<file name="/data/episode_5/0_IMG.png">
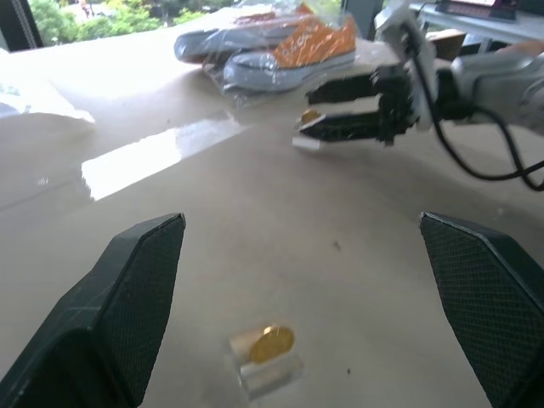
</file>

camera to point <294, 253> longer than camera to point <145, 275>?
yes
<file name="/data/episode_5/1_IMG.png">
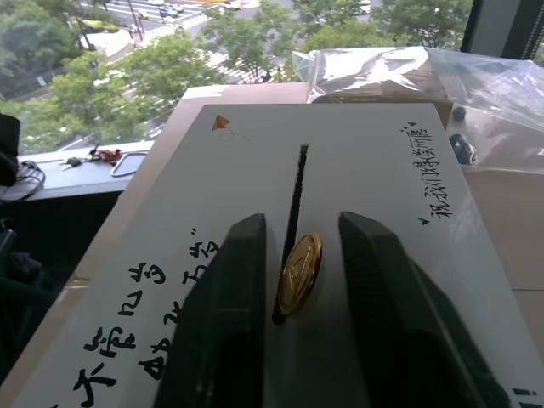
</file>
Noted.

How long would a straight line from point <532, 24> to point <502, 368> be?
roughly 23.2 inches
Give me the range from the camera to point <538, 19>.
18.5 inches.
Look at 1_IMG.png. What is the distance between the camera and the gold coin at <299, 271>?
3.4 inches.
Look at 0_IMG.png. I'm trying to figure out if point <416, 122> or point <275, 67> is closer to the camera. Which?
Going with point <416, 122>.
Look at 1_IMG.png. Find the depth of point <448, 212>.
I'd say 4.5 inches.
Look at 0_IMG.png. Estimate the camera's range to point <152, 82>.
Looks like 19.8 inches.
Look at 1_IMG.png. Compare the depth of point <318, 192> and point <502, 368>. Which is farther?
The farther one is point <318, 192>.
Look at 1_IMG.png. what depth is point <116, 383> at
I'd estimate 3.1 inches.
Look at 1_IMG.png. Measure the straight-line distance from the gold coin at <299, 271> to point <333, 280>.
The distance is about 0.5 inches.
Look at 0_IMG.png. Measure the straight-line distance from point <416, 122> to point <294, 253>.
roughly 6.8 inches
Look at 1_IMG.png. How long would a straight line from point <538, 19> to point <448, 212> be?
Around 21.6 inches.
